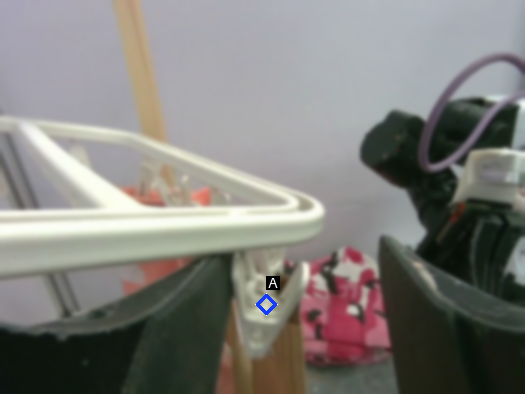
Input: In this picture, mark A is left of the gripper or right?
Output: Should be left.
